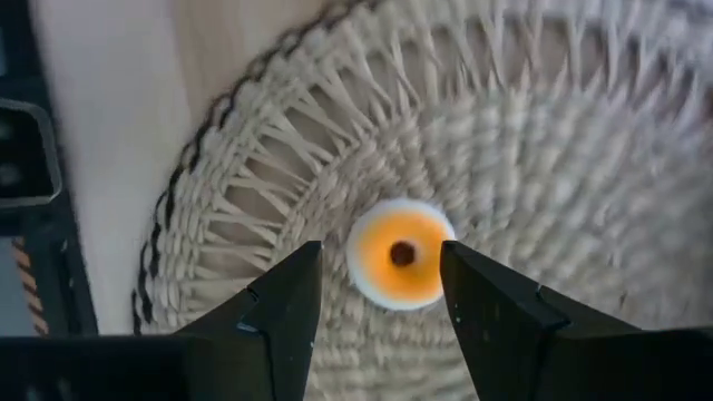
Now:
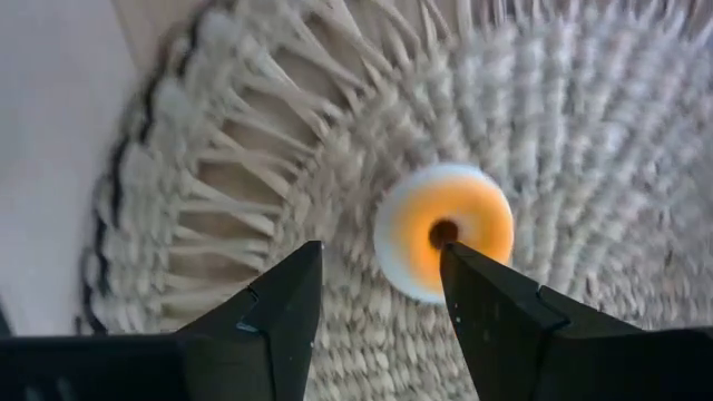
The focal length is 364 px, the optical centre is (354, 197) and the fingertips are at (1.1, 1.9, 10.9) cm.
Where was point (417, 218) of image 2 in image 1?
[380, 240]
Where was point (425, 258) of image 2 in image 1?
[387, 274]
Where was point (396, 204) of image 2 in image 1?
[363, 227]
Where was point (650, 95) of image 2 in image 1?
[597, 154]
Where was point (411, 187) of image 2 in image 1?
[375, 215]
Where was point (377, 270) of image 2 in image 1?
[352, 279]
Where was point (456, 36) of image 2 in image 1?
[424, 103]
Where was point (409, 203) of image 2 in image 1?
[374, 228]
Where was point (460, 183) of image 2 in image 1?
[415, 215]
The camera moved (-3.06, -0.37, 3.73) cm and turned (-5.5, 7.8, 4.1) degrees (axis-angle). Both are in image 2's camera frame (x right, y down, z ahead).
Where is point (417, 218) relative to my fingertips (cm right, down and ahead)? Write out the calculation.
Same point in image 1: (380, 240)
Lens distortion: small
Corrected for the turn = (380, 240) rotated by (5.5, -7.8, -4.1) degrees = (332, 205)
Disparity in x = 332 − 417 = -85 px
Pixels from centre = 332 − 354 = -22 px
Depth = (focal length × move right − pixels from centre × move ahead) / disparity = (364 × (-3.06) − (-22) × 3.73) / (-85) = (-1113.84 − (-82.06)) / (-85) = -1031.78 / (-85) = 12.1 cm
Right of the camera = (x − centre x) × depth / focal length = (417 − 354) × 12.1 / 364 = 2.1 cm
Down from the camera = (y − centre y) × depth / focal length = (218 − 197) × 12.1 / 364 = 0.7 cm
Offset = (right, down, depth) − fingertips = (2.1, 0.7, 12.1) − (1.1, 1.9, 10.9) = (1.0, -1.2, 1.2) cm
If I closed now, would that point be between the fingertips? no
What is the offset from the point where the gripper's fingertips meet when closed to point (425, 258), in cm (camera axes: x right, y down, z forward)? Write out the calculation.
Same point in image 1: (387, 274)
Lens distortion: small
Corrected for the turn = (387, 274) rotated by (5.5, -7.8, -4.1) degrees = (341, 237)
Disparity in x = 341 − 425 = -84 px
Pixels from centre = 341 − 354 = -13 px
Depth = (focal length × move right − pixels from centre × move ahead) / disparity = (364 × (-3.06) − (-13) × 3.73) / (-84) = (-1113.84 − (-48.49)) / (-84) = -1065.35 / (-84) = 12.7 cm
Right of the camera = (x − centre x) × depth / focal length = (425 − 354) × 12.7 / 364 = 2.5 cm
Down from the camera = (y − centre y) × depth / focal length = (258 − 197) × 12.7 / 364 = 2.1 cm
Offset = (right, down, depth) − fingertips = (2.5, 2.1, 12.7) − (1.1, 1.9, 10.9) = (1.4, 0.2, 1.8) cm
If I closed now, would that point be between the fingertips? maybe
